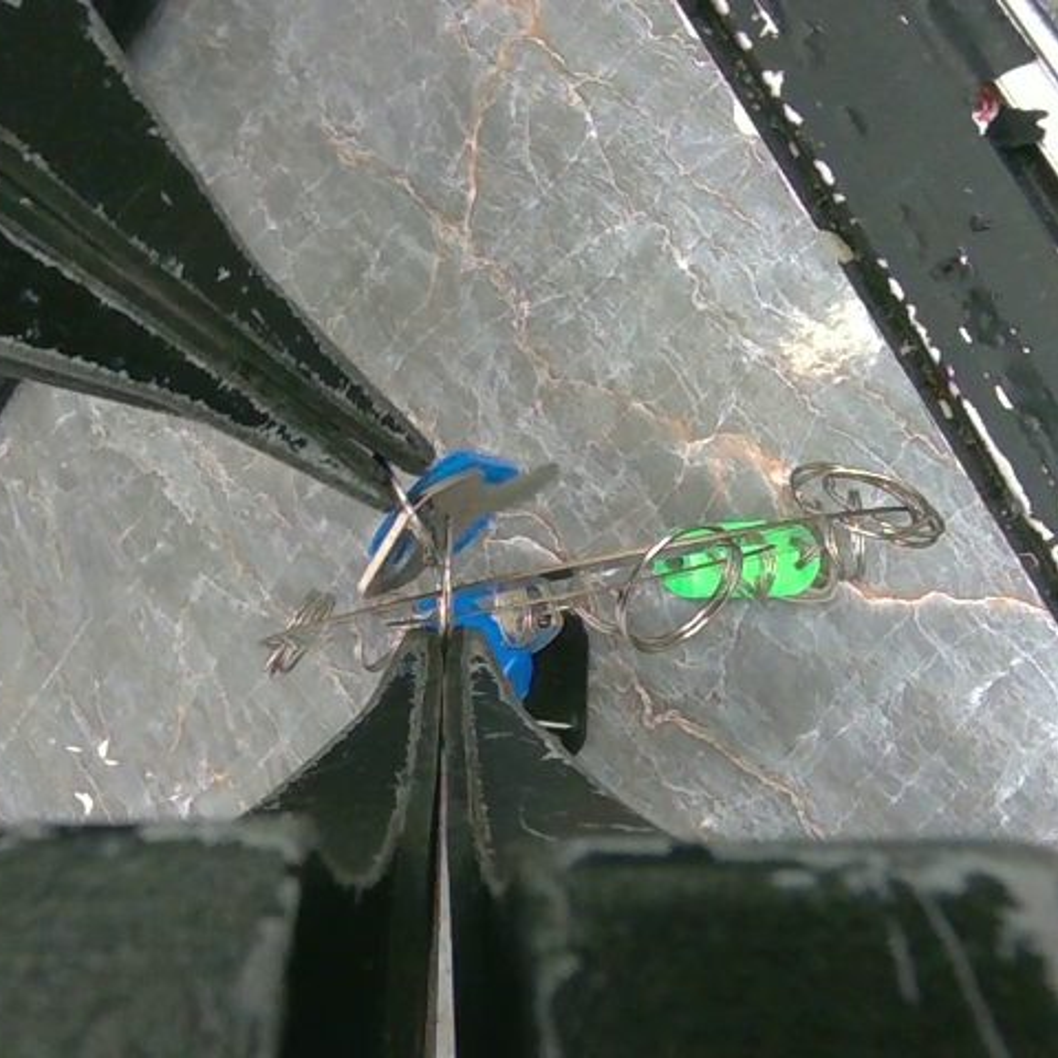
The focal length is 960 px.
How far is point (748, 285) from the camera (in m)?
0.286
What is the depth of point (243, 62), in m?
0.375
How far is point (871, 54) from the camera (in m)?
0.272
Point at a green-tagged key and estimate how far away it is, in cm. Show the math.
Location: (783, 556)
Opposite edges: (655, 562), (820, 558)
Span in pixels = sqrt((820 - 655)**2 + (562 - 558)**2) = 165 px
True span ~ 4.8 cm
Depth = focal length * true span / span in pixels = 960 * 4.8 / 165 = 27.9 cm
